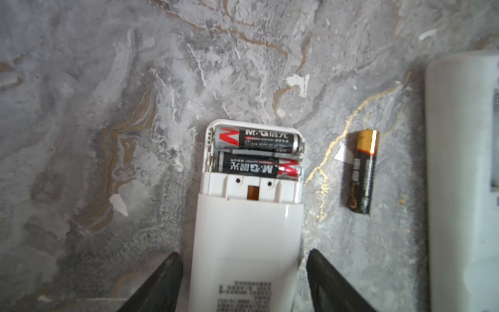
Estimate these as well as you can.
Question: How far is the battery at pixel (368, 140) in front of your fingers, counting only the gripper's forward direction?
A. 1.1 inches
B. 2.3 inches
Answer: A. 1.1 inches

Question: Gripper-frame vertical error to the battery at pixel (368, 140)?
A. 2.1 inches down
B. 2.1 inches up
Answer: B. 2.1 inches up

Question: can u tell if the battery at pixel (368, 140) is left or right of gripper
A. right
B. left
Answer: A. right

